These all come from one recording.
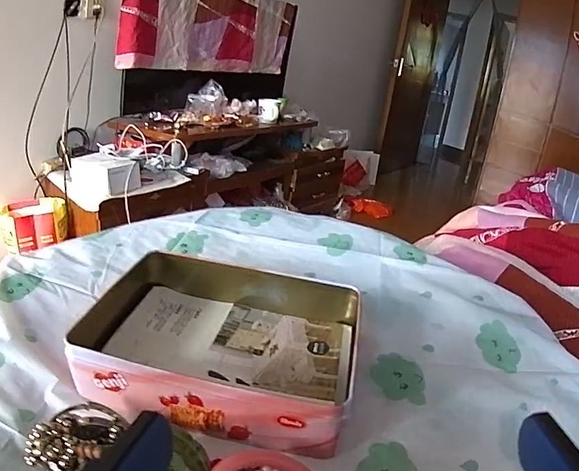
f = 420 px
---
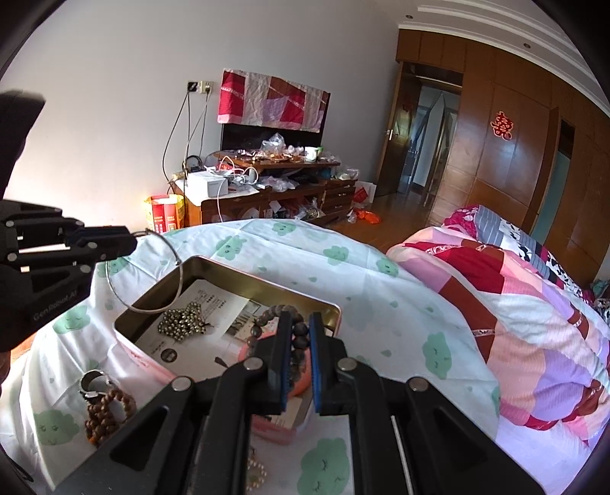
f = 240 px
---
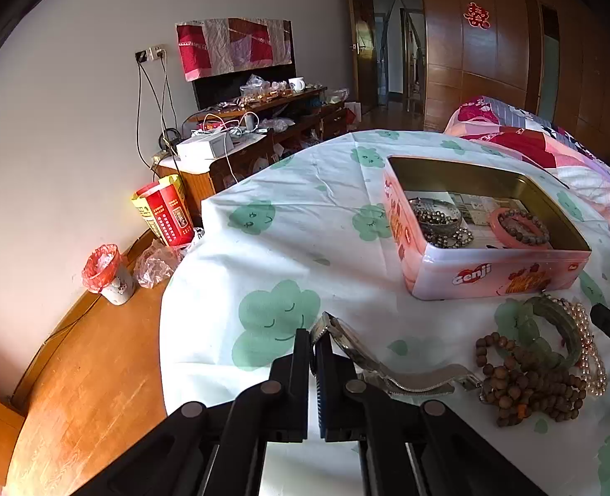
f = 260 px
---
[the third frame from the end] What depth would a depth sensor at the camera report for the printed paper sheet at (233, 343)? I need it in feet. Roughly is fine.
1 ft
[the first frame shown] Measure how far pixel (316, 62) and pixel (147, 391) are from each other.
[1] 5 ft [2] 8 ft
2
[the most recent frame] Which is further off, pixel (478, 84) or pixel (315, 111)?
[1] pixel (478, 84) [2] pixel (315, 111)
1
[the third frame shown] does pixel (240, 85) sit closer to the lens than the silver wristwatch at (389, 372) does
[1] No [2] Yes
1
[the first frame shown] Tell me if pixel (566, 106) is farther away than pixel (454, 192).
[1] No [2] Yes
1
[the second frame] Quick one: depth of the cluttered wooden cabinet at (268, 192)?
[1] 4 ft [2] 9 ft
1
